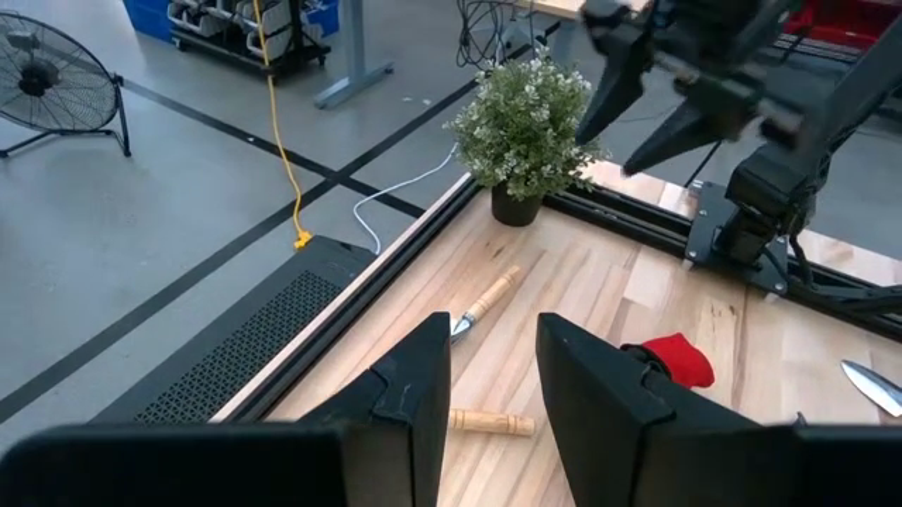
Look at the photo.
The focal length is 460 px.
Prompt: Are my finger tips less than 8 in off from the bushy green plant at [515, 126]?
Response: No.

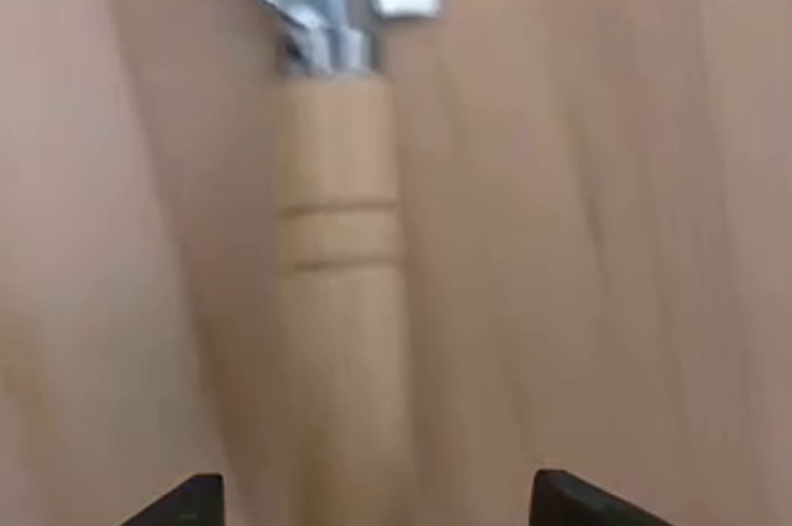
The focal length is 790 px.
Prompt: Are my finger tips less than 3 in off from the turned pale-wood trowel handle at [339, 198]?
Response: Yes.

